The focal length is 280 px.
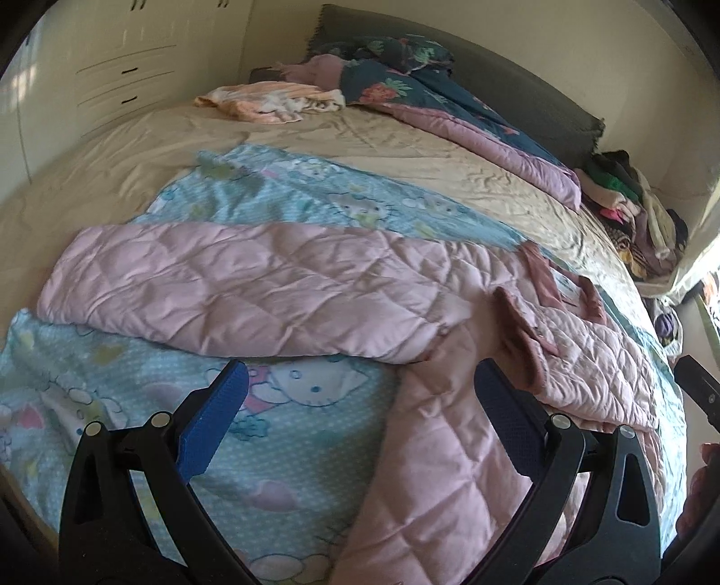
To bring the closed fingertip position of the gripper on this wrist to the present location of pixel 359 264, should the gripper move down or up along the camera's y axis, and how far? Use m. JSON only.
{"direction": "up", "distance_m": 0.056}

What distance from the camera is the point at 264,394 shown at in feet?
0.62

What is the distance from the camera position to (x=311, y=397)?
7.90 inches

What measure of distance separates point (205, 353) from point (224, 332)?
27mm

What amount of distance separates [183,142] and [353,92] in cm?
77.9

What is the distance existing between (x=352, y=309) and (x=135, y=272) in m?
0.21

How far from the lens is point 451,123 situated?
918 millimetres

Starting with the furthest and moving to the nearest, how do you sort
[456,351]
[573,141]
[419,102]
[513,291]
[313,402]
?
[573,141], [419,102], [513,291], [456,351], [313,402]

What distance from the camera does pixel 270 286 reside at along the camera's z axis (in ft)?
0.74

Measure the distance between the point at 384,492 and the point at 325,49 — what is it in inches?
68.91

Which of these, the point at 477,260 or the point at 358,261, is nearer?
the point at 358,261

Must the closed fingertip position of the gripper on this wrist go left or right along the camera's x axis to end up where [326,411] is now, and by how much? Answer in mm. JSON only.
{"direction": "left", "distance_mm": 26}

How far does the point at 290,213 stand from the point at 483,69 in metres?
1.81

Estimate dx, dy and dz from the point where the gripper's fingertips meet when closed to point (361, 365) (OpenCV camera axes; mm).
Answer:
(1, 34, 104)

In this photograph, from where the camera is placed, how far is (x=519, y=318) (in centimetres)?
25.0

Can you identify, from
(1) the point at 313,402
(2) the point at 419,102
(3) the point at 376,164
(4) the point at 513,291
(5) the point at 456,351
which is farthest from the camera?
(2) the point at 419,102

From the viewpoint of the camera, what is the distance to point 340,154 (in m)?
0.56

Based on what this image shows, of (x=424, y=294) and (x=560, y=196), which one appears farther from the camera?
(x=560, y=196)

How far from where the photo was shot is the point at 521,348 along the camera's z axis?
236 millimetres

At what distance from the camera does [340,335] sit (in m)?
0.20

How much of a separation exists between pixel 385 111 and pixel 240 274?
103.2cm

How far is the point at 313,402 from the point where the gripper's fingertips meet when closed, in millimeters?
94

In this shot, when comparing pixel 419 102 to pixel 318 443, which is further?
pixel 419 102

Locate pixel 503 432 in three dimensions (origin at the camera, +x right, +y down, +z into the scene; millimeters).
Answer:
(50, 51, 78)

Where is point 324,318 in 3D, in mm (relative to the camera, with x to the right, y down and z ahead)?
(-27, 25, 207)

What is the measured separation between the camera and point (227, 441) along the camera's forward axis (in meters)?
0.15

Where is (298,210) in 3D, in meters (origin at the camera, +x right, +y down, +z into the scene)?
(-0.085, -0.103, 0.365)
